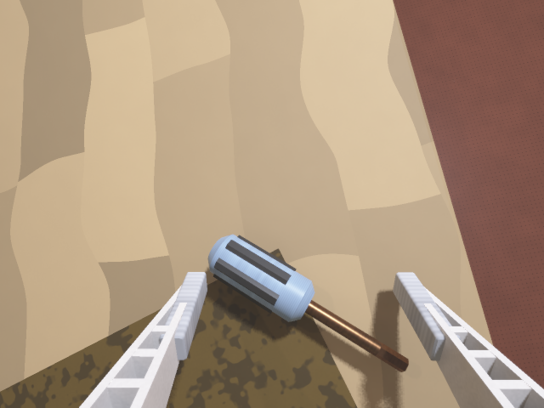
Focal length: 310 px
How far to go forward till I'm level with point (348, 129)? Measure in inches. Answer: Something like 1.6in.
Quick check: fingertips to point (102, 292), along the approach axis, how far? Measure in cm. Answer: Approximately 1.9cm.
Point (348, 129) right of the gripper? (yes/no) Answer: yes
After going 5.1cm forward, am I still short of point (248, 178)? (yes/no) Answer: no
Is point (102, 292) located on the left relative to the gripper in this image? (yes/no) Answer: yes
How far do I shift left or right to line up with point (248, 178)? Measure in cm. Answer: Roughly 2.0cm left.
